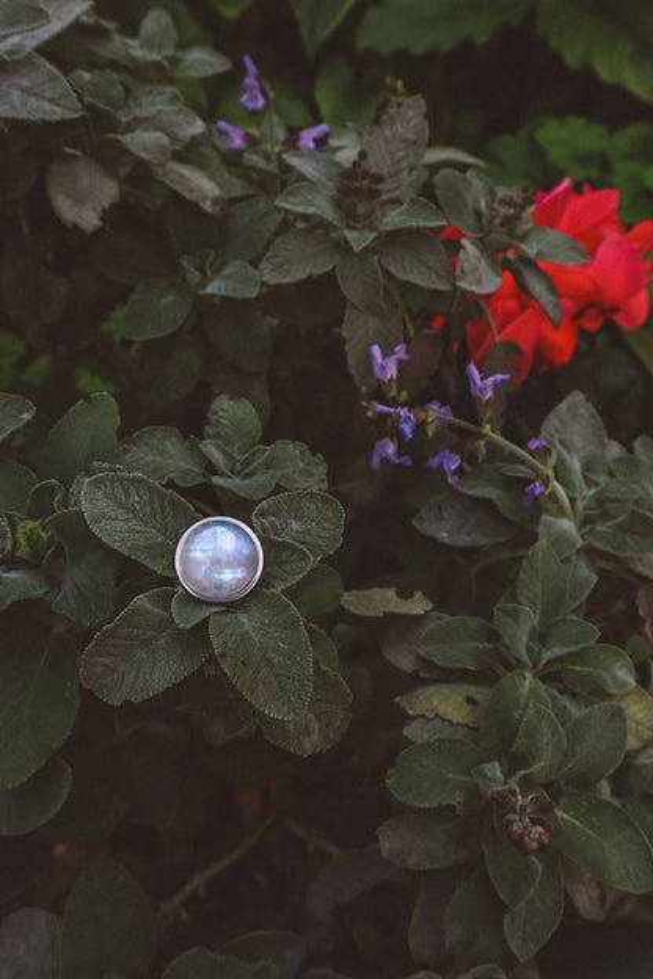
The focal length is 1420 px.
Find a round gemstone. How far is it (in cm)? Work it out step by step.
Pixel: (218, 559)
Endpoints: (178, 570), (261, 548)
Size in pixels = √((261 − 178)² + (570 − 548)²) = 86 px
Real size ≈ 1.8 cm
Depth = focal length × real size ÷ size in pixels = 1420 × 1.8 ÷ 86 = 29.7 cm
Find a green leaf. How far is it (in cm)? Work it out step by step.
Pixel: (266, 653)
Endpoints: (242, 600), (294, 716)
Size in pixels = √((294 − 242)² + (716 − 600)²) = 127 px
Real size ≈ 2.6 cm
Depth = focal length × real size ÷ size in pixels = 1420 × 2.6 ÷ 127 = 29.1 cm
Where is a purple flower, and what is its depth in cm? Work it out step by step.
Pixel: (251, 88)
Endpoints: (248, 55), (253, 112)
Size in pixels = √((253 − 248)² + (112 − 55)²) = 57 px
Real size ≈ 1.6 cm
Depth = focal length × real size ÷ size in pixels = 1420 × 1.6 ÷ 57 = 39.9 cm
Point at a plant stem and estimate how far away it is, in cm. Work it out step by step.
Pixel: (520, 457)
Endpoints: (435, 411), (575, 518)
Size in pixels = √((575 − 435)² + (518 − 411)²) = 176 px
Real size ≈ 4.4 cm
Depth = focal length × real size ÷ size in pixels = 1420 × 4.4 ÷ 176 = 35.5 cm
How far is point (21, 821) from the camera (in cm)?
32.7
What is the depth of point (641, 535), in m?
0.355
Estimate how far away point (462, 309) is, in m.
0.409
